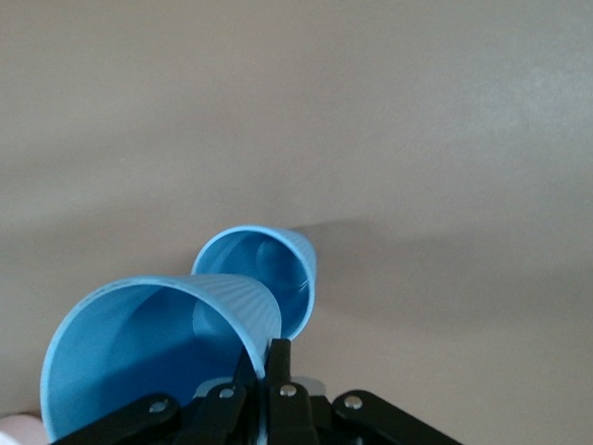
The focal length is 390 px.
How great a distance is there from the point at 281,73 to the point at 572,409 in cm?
36.8

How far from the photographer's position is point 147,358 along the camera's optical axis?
0.623 ft

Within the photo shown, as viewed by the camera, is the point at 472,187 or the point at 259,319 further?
the point at 472,187

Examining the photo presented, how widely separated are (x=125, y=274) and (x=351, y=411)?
0.330 m

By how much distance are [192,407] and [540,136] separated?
1.037ft

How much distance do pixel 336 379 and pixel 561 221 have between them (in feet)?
0.748

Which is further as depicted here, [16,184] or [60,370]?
[16,184]

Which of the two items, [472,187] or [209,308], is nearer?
[209,308]

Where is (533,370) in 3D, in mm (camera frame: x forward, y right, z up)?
(323, 194, -121)

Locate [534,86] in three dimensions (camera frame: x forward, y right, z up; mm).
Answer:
(303, 185, 106)

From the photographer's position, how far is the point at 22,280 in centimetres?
40.6

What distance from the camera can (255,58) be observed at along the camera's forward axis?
1.125 ft

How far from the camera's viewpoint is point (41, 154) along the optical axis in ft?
1.269

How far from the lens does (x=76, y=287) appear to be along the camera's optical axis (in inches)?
15.48

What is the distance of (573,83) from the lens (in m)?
0.297

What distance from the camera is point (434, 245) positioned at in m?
0.329

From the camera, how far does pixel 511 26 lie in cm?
30.2

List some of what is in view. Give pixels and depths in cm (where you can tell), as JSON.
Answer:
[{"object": "standing cup", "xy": [259, 272]}, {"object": "held cup", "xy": [153, 347], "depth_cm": 19.4}]
